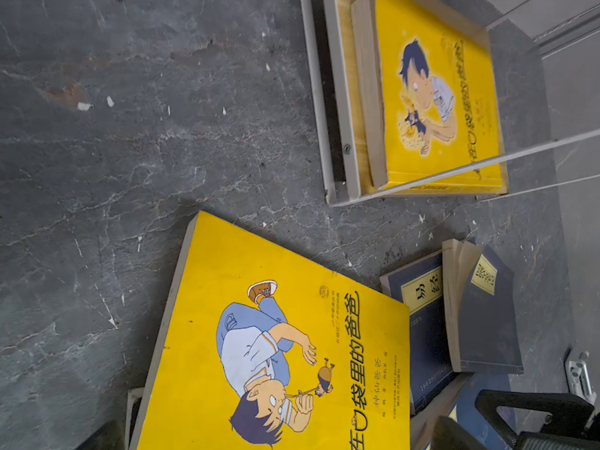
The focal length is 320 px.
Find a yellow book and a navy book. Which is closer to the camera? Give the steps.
Yellow book: at (275, 417), depth ≈ 19.7 cm
Navy book: at (412, 283), depth ≈ 32.1 cm
Depths: 19.7 < 32.1
Closer: yellow book
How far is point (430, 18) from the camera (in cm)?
28.8
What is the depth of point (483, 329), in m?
0.37
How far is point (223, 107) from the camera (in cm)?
22.6
